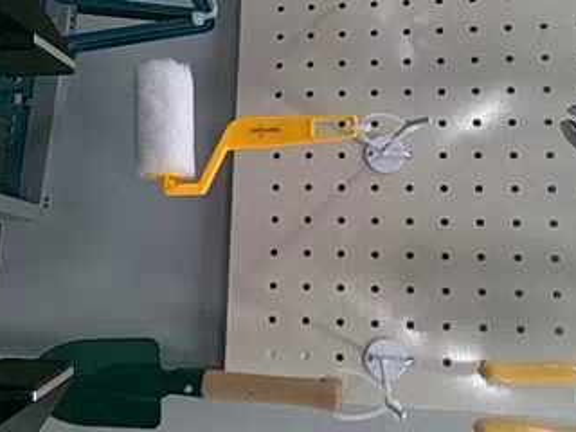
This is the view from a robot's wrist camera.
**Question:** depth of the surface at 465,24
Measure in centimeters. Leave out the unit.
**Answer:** 35.8

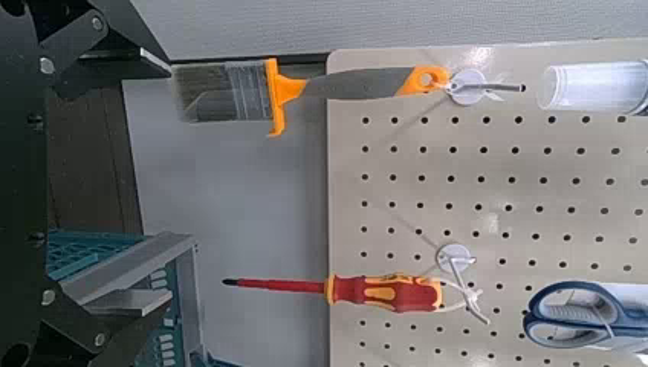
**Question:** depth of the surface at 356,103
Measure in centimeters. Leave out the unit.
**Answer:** 33.2

